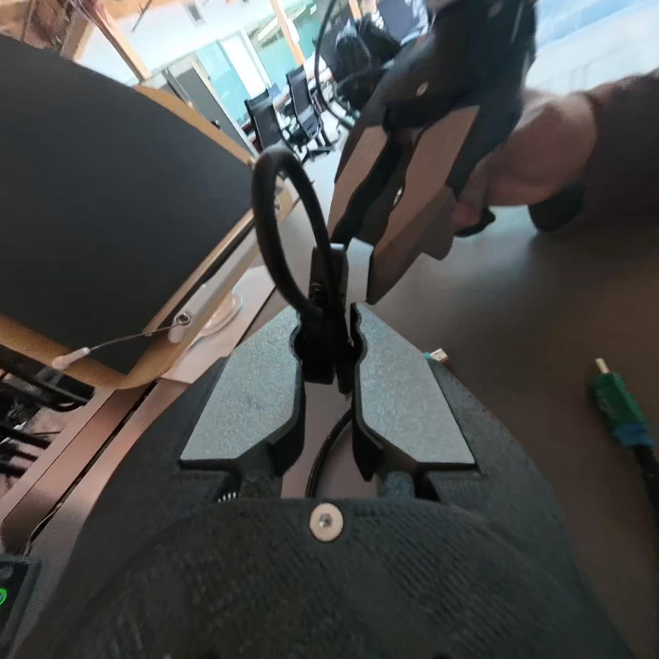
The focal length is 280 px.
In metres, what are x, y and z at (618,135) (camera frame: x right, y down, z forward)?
(0.190, -0.128, 0.182)

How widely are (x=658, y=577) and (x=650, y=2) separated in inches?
27.70

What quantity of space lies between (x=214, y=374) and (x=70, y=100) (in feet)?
1.373

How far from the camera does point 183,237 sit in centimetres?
28.6

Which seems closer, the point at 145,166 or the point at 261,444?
the point at 261,444

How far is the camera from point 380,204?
0.179m

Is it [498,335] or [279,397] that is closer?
[279,397]

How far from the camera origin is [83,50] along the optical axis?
4.608 m

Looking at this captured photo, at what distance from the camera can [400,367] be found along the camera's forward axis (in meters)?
0.090

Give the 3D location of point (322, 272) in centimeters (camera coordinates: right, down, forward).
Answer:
(-0.3, -2.3, 11.0)

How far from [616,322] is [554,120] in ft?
0.431

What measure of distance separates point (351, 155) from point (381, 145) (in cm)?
2.2

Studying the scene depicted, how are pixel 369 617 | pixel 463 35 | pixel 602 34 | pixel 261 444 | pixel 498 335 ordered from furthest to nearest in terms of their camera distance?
pixel 602 34, pixel 498 335, pixel 463 35, pixel 261 444, pixel 369 617

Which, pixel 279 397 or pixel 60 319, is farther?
pixel 60 319

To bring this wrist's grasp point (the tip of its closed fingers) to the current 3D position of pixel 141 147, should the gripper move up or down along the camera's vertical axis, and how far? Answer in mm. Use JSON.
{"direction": "up", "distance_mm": 186}

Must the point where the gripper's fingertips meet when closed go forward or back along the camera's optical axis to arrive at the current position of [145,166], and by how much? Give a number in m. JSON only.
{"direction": "forward", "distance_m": 0.146}

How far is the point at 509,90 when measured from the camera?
12.1 centimetres

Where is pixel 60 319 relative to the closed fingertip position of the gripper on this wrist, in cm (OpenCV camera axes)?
(-21.1, 0.7, 6.5)

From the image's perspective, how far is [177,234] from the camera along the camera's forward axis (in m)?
0.284

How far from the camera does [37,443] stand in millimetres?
1790

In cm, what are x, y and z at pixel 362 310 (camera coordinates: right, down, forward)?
(1.5, -0.8, 12.1)

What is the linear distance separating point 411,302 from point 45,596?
1.372 feet

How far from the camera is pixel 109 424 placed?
15.30 inches

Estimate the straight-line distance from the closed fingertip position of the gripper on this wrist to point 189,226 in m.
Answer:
0.225

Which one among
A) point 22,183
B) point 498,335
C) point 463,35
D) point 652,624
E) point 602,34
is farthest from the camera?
point 602,34

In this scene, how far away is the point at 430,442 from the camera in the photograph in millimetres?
68

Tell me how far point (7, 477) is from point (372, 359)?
332.5cm
